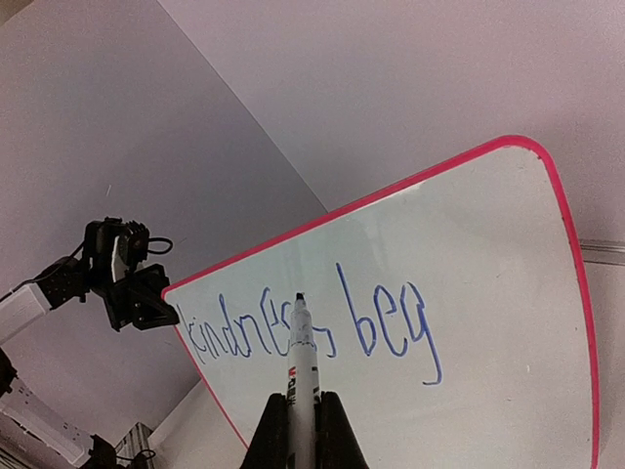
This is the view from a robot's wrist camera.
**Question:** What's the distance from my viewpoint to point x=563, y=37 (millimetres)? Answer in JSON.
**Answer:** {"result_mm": 237}

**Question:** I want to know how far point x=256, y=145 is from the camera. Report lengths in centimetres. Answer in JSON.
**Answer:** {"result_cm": 82.9}

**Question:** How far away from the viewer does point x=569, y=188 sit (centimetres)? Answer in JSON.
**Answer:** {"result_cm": 35.8}

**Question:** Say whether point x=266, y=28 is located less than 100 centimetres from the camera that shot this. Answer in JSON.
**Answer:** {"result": true}

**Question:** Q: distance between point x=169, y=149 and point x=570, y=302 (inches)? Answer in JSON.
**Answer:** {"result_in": 30.2}

